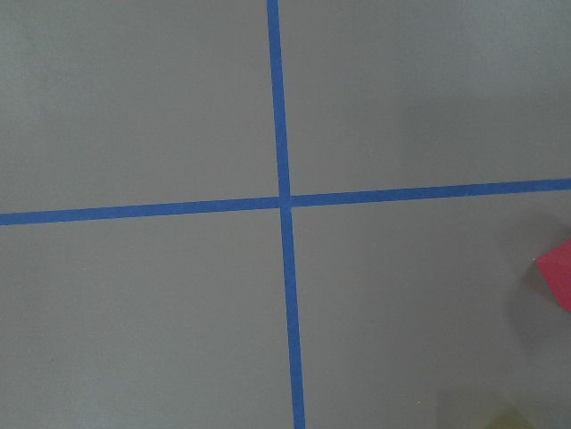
Input: what's the real distance point [62, 149] to point [128, 198]
In centimeters, please.
Output: 7.2
Input: How far apart are point [358, 394] and point [481, 302] in real space, point to point? In centimeters, please.
Output: 13.4
Input: How far back from the lens is point [272, 333]? In centimeters, please.
Output: 36.0
Input: How far apart, point to point, are point [410, 292] and point [317, 25]? In centimeters, please.
Output: 24.8
